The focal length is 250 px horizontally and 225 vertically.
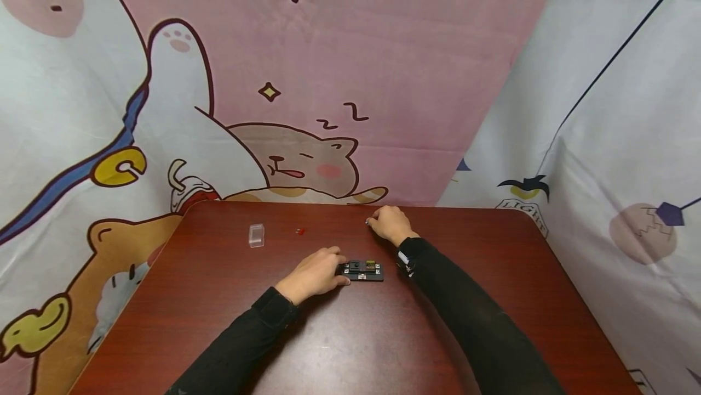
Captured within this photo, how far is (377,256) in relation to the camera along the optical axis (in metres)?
0.631

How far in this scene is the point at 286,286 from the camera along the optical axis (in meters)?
0.459

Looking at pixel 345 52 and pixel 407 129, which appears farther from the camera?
pixel 407 129

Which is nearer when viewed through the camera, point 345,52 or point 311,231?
point 345,52

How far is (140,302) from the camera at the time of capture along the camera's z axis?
545 millimetres

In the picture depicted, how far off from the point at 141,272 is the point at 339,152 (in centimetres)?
58.1

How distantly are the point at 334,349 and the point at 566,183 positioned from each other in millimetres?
633

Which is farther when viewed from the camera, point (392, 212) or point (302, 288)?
point (392, 212)

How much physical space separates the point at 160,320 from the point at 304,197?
438mm

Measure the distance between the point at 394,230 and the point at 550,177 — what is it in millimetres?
442

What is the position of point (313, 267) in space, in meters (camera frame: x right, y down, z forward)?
(-0.075, 0.148, 0.495)

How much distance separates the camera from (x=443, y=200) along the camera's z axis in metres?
0.741

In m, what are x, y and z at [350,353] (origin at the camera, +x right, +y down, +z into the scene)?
(-0.002, 0.327, 0.485)

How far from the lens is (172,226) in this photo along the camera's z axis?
672 millimetres

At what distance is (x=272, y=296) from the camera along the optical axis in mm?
437

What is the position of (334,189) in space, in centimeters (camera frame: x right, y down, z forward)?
(-5.0, -2.9, 70.9)

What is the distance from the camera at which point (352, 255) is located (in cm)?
63.0

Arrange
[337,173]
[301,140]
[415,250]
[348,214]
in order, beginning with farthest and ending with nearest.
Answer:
1. [348,214]
2. [337,173]
3. [301,140]
4. [415,250]

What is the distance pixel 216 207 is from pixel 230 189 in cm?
8.4

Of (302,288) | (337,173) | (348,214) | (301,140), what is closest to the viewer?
(302,288)

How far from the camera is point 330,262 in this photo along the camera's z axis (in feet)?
1.687

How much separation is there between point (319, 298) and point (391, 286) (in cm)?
16.8

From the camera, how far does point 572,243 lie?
565mm
